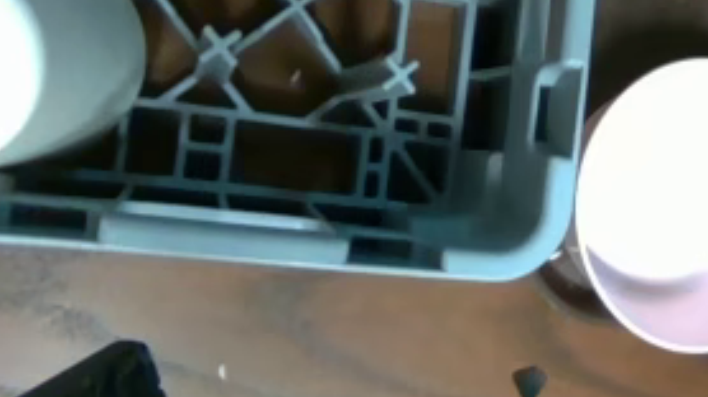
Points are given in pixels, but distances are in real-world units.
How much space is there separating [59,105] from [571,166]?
0.482 feet

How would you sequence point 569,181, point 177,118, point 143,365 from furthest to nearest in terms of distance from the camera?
point 177,118
point 569,181
point 143,365

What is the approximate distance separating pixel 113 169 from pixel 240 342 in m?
0.083

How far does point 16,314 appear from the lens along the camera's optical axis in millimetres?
325

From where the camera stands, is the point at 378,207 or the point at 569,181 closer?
the point at 569,181

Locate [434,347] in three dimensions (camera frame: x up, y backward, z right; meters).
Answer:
(-0.062, -0.355, 0.035)

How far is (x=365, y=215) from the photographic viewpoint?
12.80 inches

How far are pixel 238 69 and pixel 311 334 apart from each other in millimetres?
109

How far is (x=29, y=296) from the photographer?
32.5 cm

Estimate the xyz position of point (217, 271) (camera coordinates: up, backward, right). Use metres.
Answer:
(-0.027, -0.336, -0.050)

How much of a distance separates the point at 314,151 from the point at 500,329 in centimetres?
11.3

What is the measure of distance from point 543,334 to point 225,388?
0.134 metres

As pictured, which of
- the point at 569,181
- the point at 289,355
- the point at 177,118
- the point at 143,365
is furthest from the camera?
the point at 289,355

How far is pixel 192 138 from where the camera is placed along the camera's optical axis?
31.5 cm

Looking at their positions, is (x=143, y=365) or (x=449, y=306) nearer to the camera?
(x=143, y=365)

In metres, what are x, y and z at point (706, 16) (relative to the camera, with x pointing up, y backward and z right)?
(0.085, -0.364, 0.166)

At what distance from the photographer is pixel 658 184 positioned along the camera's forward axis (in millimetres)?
361

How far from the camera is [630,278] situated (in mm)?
361

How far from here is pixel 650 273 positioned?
1.194 feet

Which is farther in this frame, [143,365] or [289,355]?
[289,355]

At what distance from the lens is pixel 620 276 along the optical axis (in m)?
0.360

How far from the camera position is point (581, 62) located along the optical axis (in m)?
0.252

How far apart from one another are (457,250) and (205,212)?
7.8 centimetres
